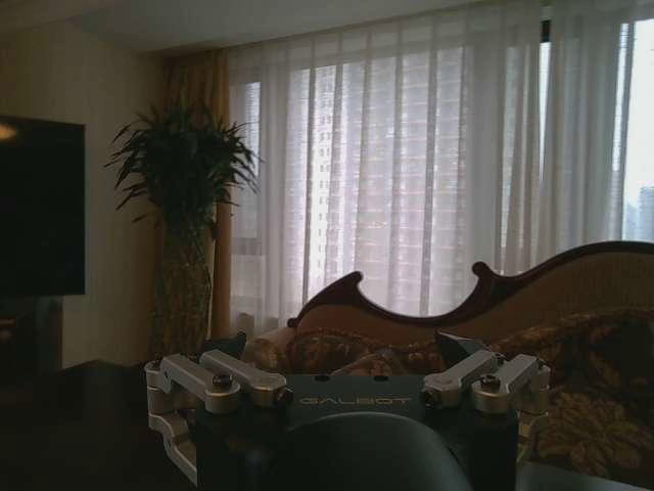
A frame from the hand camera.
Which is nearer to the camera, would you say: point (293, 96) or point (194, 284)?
The nearer one is point (194, 284).
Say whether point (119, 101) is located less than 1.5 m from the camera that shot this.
No.
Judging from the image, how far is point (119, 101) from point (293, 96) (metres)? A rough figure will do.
Roughly 1.1 m.
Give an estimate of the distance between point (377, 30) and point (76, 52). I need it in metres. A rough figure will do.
Estimated: 1.8 m.
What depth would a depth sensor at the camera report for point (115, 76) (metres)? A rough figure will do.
Looks like 2.5 m.
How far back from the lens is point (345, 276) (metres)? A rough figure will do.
Roughly 1.9 m from the viewpoint.
